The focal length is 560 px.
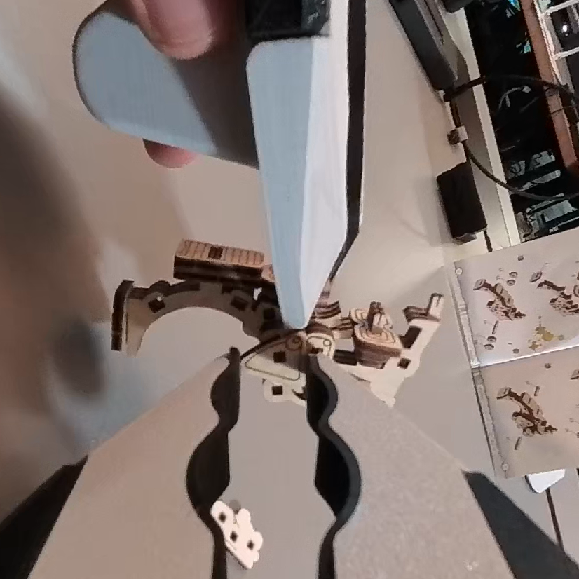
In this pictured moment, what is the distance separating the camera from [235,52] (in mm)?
125

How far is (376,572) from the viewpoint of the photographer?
0.228ft

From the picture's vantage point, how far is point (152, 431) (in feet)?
0.322

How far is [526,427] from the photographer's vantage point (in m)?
0.417

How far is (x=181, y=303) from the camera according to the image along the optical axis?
0.504ft

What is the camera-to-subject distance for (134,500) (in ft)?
0.267
